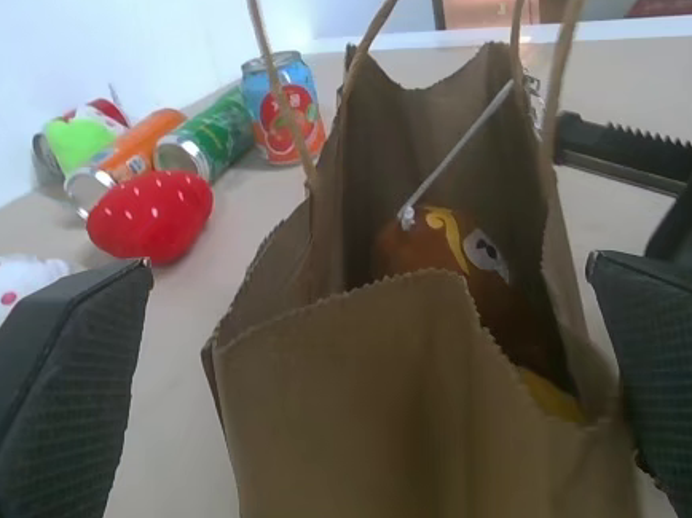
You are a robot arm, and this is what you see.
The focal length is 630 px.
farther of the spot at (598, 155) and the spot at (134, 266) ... the spot at (598, 155)
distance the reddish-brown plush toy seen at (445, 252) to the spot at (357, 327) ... 74 millimeters
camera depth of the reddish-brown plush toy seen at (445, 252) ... 184 millimeters
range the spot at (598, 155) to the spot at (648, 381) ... 117 millimeters
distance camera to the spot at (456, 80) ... 225 millimeters
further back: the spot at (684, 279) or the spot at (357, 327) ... the spot at (357, 327)
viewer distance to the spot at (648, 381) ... 89 millimeters
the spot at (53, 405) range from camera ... 66 millimeters
